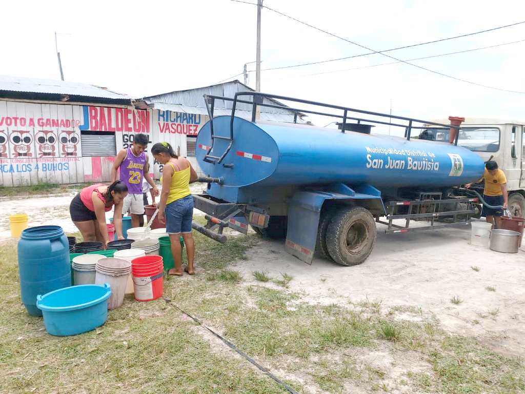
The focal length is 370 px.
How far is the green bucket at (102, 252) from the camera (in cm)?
424.6
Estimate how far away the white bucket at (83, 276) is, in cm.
391.6
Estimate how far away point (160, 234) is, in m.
5.320
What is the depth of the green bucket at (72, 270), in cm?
412.9
